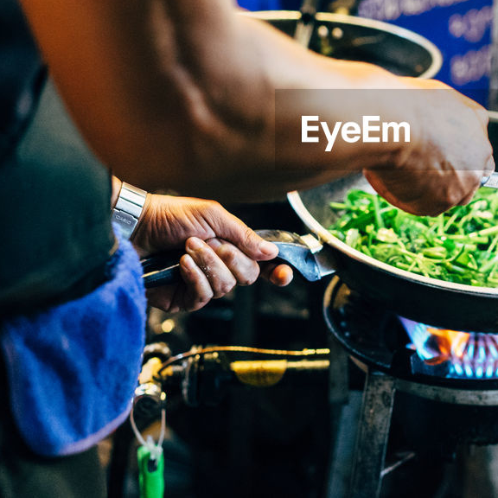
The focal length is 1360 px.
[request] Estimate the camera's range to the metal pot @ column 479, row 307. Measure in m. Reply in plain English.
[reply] 1.186 metres.
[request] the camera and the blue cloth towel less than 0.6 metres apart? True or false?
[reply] False.
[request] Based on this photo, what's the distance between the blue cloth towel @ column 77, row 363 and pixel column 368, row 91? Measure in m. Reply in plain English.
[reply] Roughly 0.287 metres in a straight line.
